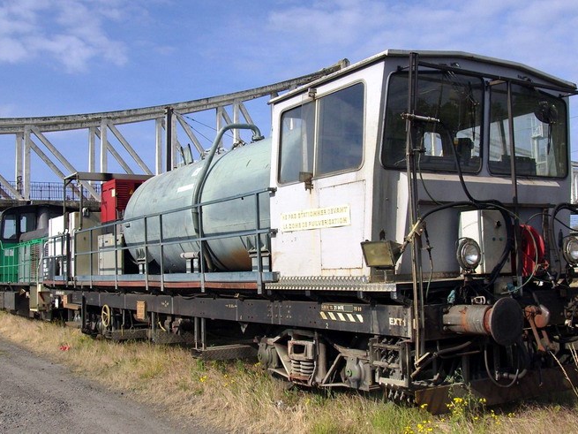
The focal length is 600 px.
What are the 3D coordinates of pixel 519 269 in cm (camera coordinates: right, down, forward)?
(208, 47, 533)

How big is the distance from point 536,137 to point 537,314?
209cm

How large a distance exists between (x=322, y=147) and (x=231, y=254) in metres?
2.63

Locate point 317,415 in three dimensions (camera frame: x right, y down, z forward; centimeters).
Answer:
(28, 194, 584)

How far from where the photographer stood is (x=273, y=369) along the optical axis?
6.92 meters

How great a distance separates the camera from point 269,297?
6633 mm

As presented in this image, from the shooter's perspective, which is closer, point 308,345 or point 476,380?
point 476,380

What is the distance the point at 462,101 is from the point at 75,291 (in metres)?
9.72

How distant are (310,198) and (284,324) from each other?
54.5 inches

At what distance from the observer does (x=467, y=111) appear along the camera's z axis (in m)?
5.69

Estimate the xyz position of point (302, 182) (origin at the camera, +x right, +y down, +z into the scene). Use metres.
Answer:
(0.14, -0.35, 6.12)

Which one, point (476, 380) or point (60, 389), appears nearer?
point (476, 380)

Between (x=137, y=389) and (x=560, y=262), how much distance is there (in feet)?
18.7

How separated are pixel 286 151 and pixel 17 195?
39.8 metres

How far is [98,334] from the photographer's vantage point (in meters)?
12.6

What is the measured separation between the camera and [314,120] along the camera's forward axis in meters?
5.99

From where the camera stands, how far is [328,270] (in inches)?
225

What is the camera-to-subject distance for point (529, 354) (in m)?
5.38

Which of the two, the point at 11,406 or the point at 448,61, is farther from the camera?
the point at 11,406

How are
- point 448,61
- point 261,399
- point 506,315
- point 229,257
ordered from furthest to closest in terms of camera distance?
1. point 229,257
2. point 261,399
3. point 448,61
4. point 506,315

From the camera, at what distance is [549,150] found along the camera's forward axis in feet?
20.9

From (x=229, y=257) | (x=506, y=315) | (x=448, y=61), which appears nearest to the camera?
(x=506, y=315)

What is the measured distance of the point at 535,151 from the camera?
6.25 metres
